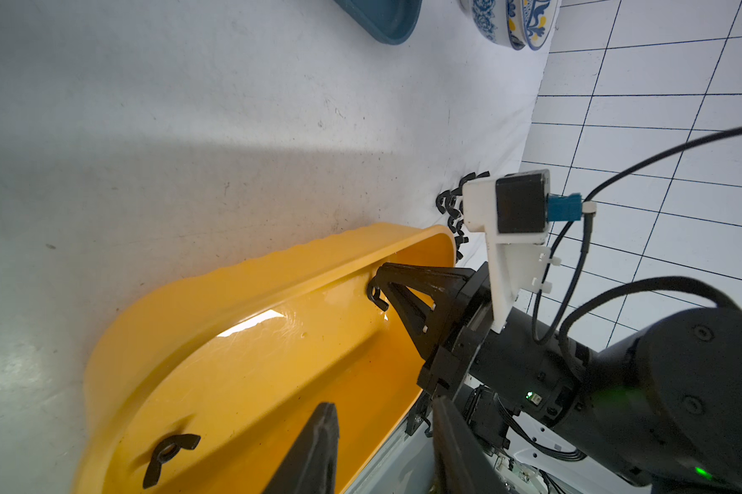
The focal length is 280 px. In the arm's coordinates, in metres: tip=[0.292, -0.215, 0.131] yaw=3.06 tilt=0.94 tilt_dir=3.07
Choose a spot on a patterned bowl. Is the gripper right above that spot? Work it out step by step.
Patterned bowl: pixel (538, 23)
Spot straight below the gripper: (209, 293)
Gap right in the picture: about 0.290 m
Gap up in the picture: about 0.146 m
Picture right, in the arm's axes = (cos(yaw), sin(yaw)) = (cos(3.06), sin(3.06)) = (-0.997, 0.082)
Picture up, in the arm's axes = (-sin(yaw), cos(yaw)) = (-0.082, -0.997)
Move = gap right * picture right + gap up * picture up = 0.290 * (-0.997, 0.082) + 0.146 * (-0.082, -0.997) = (-0.301, -0.122) m
Target = tip + move = (0.292, -0.215) + (-0.301, -0.122) = (-0.009, -0.337) m
Distance to move = sqrt((-0.301)^2 + (-0.122)^2) = 0.325 m
Lined up (within 0.02 m)? 0.325 >= 0.02, so no
